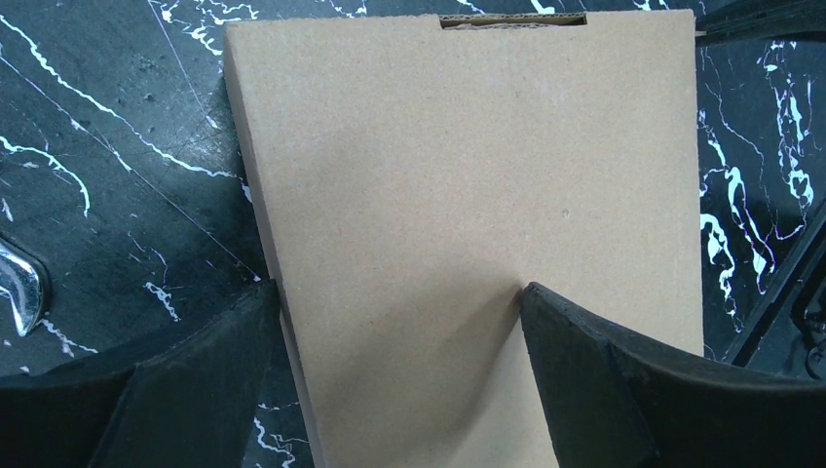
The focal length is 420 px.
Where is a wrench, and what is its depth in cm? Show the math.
Location: (24, 280)
Edges: (24, 253), (24, 335)
Apparent size = 335 - 253 = 82 px
Real size ≈ 2.8 cm
Distance from the camera = focal length · real size / apparent size = 420 · 2.8 / 82 = 14.3 cm
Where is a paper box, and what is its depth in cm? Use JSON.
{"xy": [469, 146], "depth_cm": 13.3}
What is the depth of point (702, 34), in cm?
19.2
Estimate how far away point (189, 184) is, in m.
0.158
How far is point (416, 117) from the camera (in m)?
0.125
